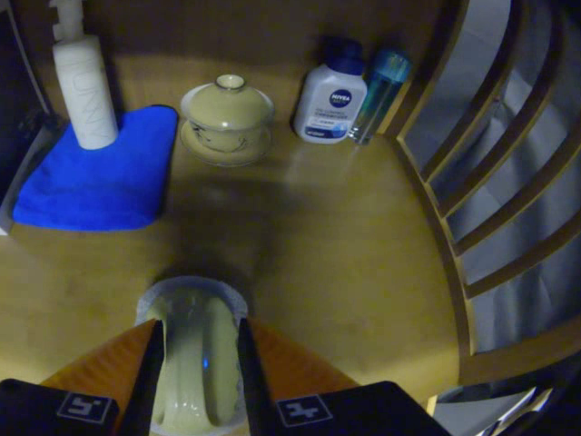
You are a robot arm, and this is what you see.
Along the viewing direction, how far away is the spot at 41,188? -> 0.193 metres
Along the viewing direction, how far away is the spot at 301,287? -> 0.236 metres
Along the viewing direction, how far away is the spot at 232,72? -> 0.265 metres
Along the viewing direction, how far away is the spot at 185,61? -> 0.239 metres
Along the viewing direction, how far away is the spot at 91,128? -> 0.222 metres
Along the viewing direction, how far away is the spot at 435,221? -> 0.300 metres
Find the depth of the spot at 128,90. -> 0.252 metres
